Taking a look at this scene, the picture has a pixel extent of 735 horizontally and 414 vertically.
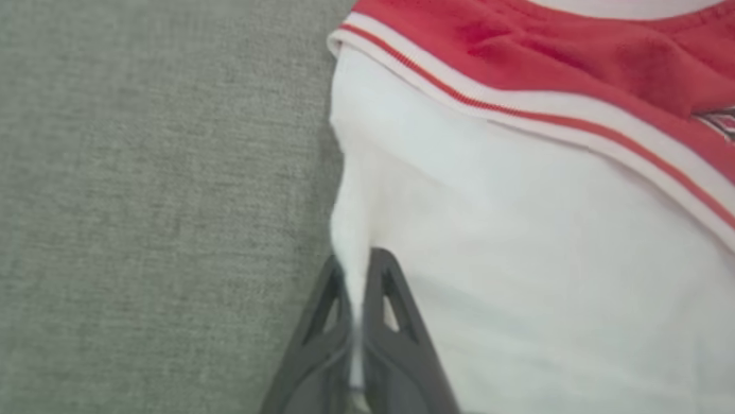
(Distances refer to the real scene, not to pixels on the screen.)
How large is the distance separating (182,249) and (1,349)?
0.042 m

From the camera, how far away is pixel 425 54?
0.171 metres

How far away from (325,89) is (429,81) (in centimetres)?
3.3

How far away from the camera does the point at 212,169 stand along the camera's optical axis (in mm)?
138

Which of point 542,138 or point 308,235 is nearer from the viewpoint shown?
point 308,235

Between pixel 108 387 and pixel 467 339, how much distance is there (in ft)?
0.262

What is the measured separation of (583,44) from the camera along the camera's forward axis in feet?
0.574

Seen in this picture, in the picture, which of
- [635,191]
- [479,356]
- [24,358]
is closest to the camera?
[24,358]

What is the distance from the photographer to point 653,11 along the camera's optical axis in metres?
0.189

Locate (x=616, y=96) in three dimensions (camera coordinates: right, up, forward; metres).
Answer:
(0.075, 0.033, 0.161)

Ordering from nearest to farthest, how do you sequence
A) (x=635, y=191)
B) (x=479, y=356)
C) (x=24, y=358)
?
(x=24, y=358)
(x=479, y=356)
(x=635, y=191)

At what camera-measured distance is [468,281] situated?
126 mm

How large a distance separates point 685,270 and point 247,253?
11.6 cm

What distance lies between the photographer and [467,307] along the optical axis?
0.406 ft

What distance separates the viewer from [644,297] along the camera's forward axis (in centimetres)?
13.3

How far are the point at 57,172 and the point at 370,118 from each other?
84mm

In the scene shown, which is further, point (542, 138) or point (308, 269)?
point (542, 138)

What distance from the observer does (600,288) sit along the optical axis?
0.133m

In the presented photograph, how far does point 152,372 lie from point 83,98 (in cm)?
8.1

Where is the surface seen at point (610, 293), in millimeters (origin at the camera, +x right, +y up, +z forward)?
(62, -22, 132)

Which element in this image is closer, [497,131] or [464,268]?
[464,268]

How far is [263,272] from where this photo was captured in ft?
0.408

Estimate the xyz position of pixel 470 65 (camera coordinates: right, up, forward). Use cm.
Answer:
(3.3, 4.5, 17.1)
